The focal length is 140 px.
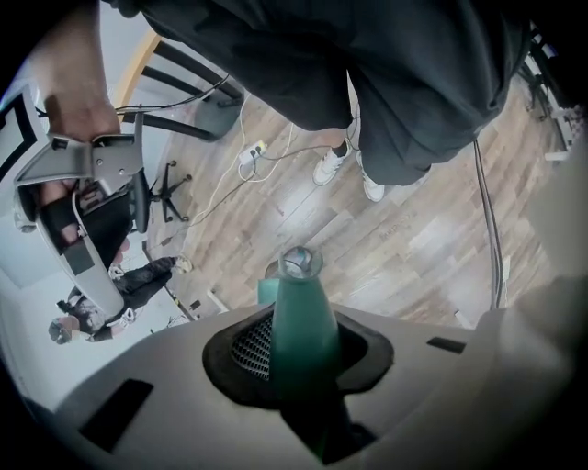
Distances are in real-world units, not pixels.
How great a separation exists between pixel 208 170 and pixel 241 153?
381 mm

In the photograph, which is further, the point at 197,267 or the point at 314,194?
the point at 197,267

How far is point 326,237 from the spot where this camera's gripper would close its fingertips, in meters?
0.746

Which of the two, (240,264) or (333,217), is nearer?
(333,217)

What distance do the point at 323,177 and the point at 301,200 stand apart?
188mm

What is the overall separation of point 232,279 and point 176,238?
916mm

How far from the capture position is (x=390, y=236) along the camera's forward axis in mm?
717

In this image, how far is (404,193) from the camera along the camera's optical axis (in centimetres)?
64.0

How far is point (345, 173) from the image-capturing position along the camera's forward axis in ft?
2.341

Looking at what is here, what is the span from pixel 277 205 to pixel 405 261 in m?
0.888

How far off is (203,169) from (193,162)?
0.582 feet

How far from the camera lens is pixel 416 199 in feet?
2.050

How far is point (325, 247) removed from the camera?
848mm

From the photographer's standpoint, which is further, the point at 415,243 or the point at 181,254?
the point at 181,254

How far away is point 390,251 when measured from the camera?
2.405 feet

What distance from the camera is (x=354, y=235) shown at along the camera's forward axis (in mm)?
780

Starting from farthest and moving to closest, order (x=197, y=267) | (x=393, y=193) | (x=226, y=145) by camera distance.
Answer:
(x=197, y=267) → (x=226, y=145) → (x=393, y=193)

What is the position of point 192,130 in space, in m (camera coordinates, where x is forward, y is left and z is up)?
(0.762, 0.778, 0.797)

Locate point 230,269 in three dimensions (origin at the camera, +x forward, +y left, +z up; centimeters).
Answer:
(114.8, 57.3, -30.5)

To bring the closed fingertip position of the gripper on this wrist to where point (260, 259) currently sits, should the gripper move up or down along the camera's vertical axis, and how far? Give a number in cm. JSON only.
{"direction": "down", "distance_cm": 12.8}

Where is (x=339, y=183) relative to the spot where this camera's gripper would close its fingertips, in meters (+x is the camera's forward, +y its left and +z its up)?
(0.627, -0.245, 0.349)

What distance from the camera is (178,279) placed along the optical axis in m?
1.596

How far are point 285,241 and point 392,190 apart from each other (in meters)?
0.723

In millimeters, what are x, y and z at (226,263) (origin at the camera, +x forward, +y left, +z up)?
(1145, 605, -256)

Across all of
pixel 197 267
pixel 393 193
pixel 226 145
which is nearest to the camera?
pixel 393 193

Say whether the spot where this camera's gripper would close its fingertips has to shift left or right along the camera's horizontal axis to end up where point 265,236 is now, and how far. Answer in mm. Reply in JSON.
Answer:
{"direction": "left", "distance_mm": 215}

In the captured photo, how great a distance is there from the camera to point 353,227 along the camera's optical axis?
2.529 ft
